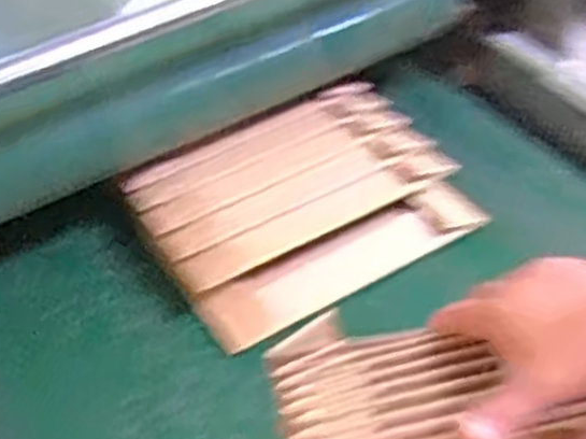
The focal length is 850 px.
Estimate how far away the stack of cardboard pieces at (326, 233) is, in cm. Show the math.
Endpoints: (166, 274), (427, 137)
Real size ≈ 32.1 cm
Apparent size = √((427 − 166)² + (274 − 137)²) = 295 px
Depth = focal length × real size / apparent size = 850 × 32.1 / 295 = 92.5 cm
